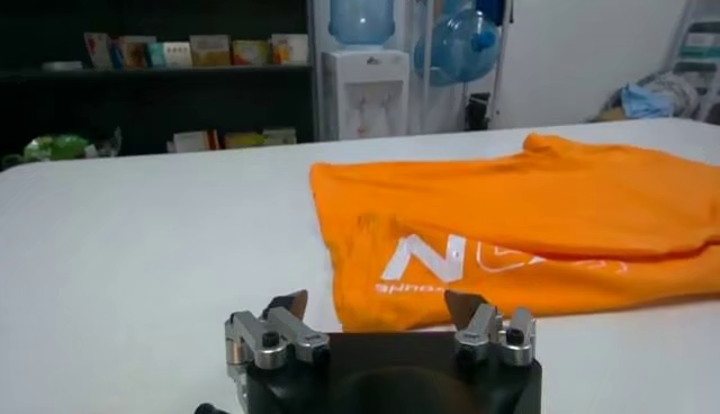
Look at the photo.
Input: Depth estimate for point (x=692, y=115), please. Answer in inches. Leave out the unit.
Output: 81.5
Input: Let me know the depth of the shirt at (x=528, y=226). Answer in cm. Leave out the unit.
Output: 34.9
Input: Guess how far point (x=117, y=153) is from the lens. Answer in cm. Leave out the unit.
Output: 156.4
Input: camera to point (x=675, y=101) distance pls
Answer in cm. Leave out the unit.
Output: 200.3
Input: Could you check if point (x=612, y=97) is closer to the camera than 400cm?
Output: yep
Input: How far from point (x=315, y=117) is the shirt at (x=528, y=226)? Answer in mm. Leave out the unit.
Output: 1497
